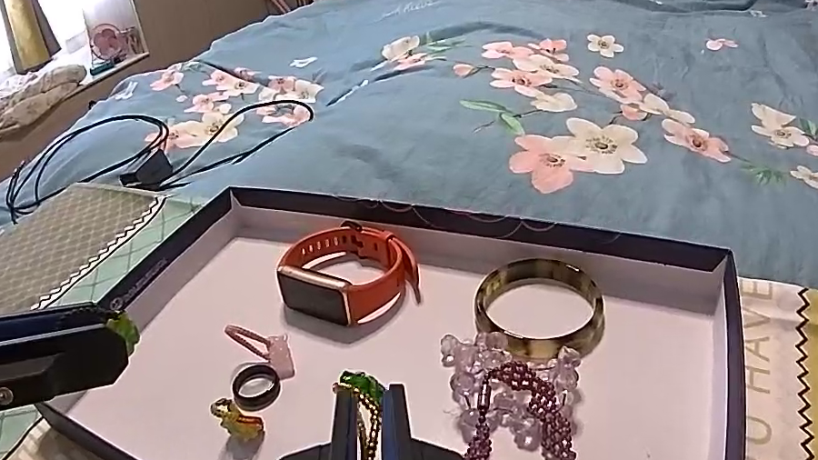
the orange smartwatch vs the shallow white tray, which is further away
orange smartwatch

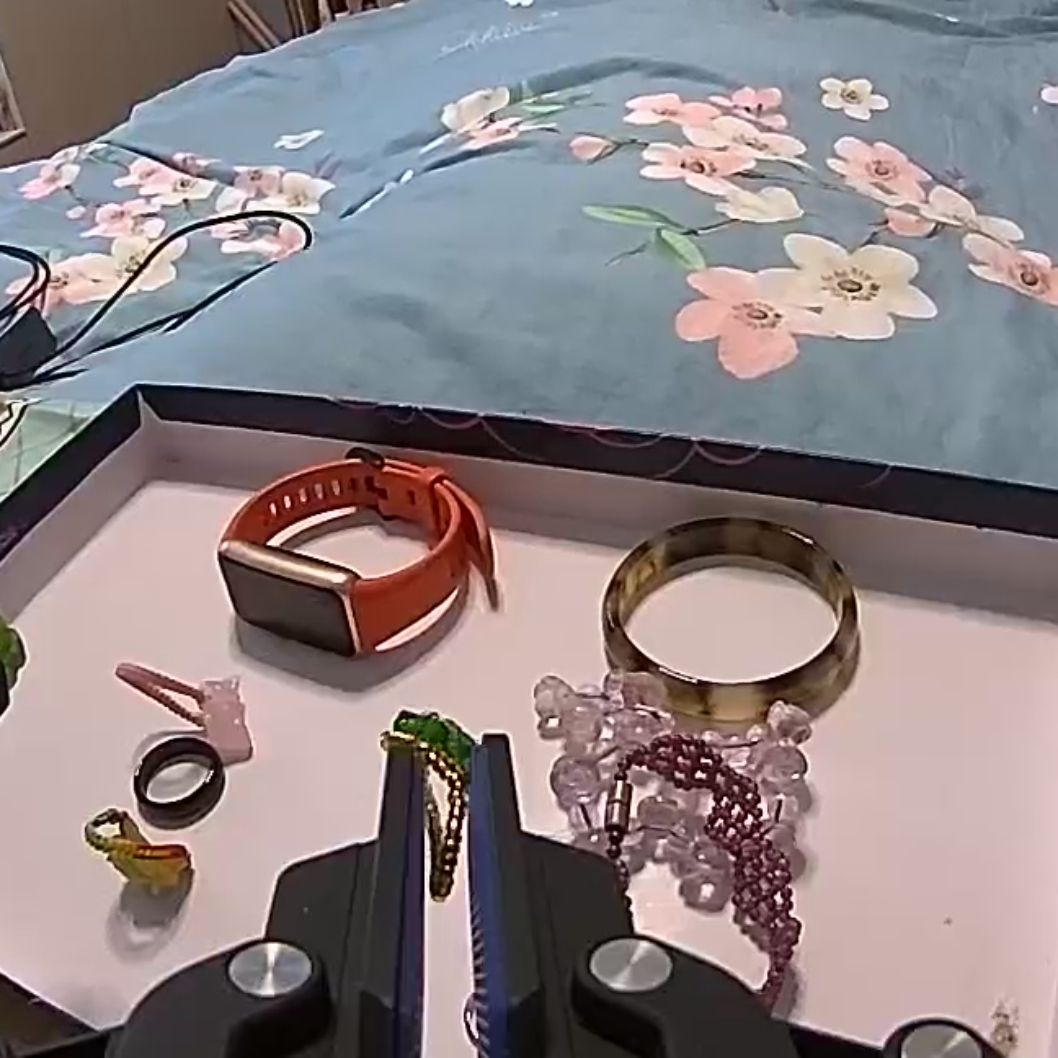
the pink clip vs the shallow white tray, which is further away
pink clip

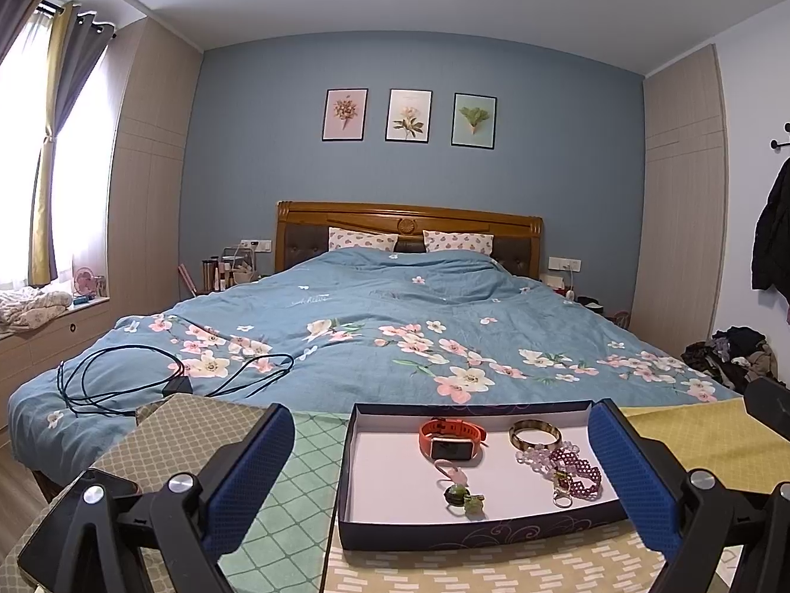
the blue floral duvet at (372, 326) vs the orange watch, which is further away
blue floral duvet

